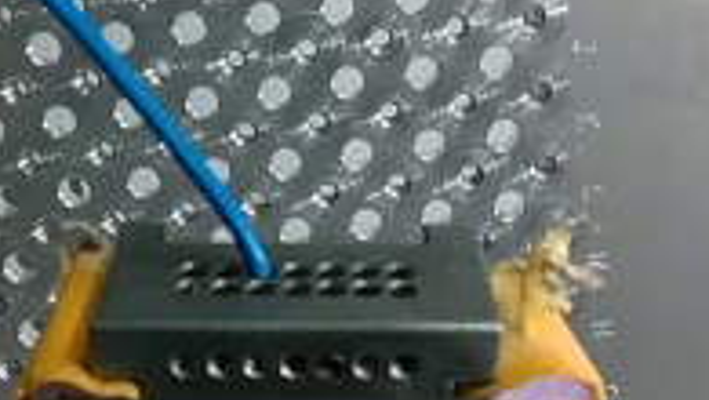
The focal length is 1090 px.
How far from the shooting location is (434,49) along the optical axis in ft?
1.056

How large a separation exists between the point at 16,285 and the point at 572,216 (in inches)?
6.59

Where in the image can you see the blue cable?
(56,1)

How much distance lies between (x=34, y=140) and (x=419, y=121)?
0.112 m

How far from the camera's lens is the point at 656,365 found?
34.7 centimetres

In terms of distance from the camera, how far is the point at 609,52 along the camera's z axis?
322 mm

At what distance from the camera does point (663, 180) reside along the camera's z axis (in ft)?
1.086

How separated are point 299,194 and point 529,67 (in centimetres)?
7.7

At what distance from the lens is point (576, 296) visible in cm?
34.1

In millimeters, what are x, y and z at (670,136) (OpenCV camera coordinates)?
(92, -18, 328)

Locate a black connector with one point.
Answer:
(285, 310)

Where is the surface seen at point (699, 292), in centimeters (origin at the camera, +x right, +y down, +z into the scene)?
(10.5, 2.9, 34.0)

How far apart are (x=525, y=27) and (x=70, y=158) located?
13.5 centimetres

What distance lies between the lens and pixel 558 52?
32.2 centimetres

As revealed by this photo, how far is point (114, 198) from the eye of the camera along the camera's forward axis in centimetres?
31.0

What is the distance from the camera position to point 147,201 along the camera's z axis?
309 mm
